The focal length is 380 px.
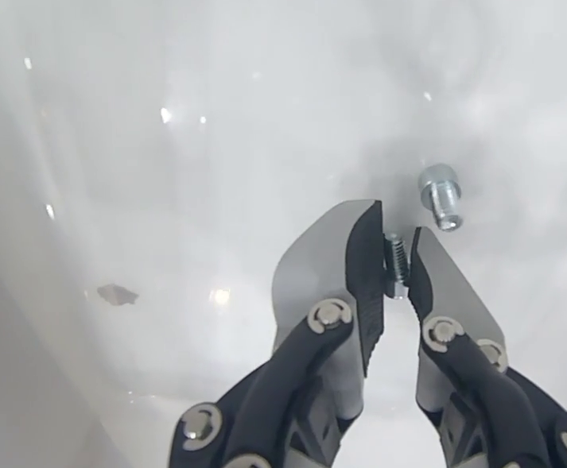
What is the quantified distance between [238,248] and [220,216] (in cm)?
1.4

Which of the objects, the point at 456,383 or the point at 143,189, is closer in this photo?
the point at 456,383

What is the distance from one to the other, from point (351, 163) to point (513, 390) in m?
0.08

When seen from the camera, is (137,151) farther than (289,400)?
Yes

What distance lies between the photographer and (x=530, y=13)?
0.286 feet

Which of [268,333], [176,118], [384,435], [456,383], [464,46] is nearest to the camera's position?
[456,383]

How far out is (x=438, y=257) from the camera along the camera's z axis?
11.0 centimetres

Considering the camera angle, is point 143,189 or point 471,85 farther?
point 143,189

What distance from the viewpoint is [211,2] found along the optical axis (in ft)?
0.34

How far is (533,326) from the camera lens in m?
0.14

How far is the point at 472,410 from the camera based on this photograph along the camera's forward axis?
0.07m

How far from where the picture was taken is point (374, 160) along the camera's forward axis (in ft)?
0.39

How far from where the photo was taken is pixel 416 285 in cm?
11.0

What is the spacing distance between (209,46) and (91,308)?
12.3 cm

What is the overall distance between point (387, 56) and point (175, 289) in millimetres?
118

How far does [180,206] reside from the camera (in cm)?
14.1

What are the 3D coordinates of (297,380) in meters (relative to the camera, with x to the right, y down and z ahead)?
(0.003, 0.031, 0.080)

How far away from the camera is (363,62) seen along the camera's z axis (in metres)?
0.10

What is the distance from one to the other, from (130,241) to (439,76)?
12.2 centimetres

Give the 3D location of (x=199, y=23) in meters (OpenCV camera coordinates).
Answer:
(-0.022, -0.056, 0.107)

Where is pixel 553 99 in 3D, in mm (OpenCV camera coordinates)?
(77, -39, 96)

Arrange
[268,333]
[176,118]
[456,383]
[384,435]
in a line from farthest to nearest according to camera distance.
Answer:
[384,435] > [268,333] > [176,118] > [456,383]

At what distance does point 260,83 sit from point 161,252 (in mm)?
76
